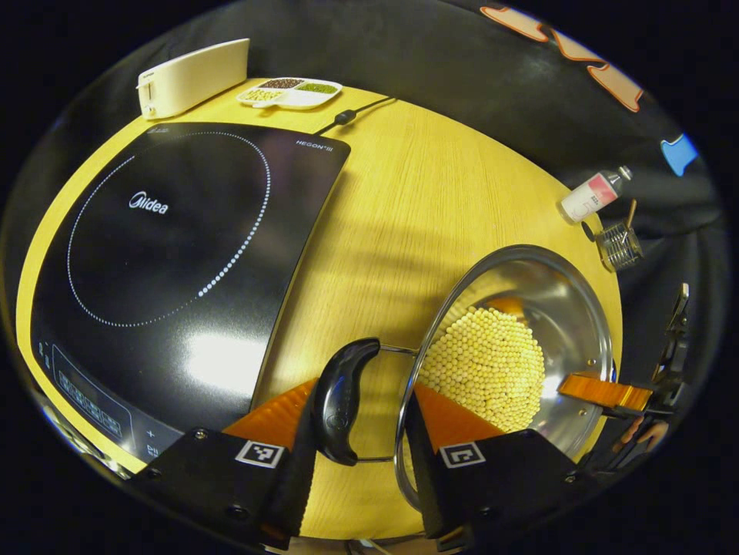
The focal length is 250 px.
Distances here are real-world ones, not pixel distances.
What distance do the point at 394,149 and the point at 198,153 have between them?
9.03 inches

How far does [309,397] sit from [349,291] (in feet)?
0.329

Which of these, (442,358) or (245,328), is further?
(442,358)

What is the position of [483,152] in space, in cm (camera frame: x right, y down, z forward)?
(19.6, -24.4, 33.7)

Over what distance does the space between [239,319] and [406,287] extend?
13.5 centimetres

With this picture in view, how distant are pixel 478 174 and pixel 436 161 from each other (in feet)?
0.226

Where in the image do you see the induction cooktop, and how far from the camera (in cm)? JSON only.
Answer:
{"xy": [178, 261], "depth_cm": 11.9}

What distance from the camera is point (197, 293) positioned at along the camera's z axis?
11.8 centimetres

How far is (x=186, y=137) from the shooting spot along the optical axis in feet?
0.478

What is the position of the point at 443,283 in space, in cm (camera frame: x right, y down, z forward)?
(6.8, 0.6, 21.8)

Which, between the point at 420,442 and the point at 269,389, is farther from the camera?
the point at 269,389

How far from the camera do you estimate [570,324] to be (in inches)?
7.43

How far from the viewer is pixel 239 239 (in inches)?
5.33

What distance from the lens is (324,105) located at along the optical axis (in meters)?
0.284

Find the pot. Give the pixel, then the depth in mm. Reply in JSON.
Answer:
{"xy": [547, 308], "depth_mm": 197}

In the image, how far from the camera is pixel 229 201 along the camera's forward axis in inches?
5.52

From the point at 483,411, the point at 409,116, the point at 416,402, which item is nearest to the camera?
the point at 416,402

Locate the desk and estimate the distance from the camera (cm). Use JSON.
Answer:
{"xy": [409, 200], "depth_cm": 24.6}

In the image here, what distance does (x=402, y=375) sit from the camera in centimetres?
18.1

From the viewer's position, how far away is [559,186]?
376 mm
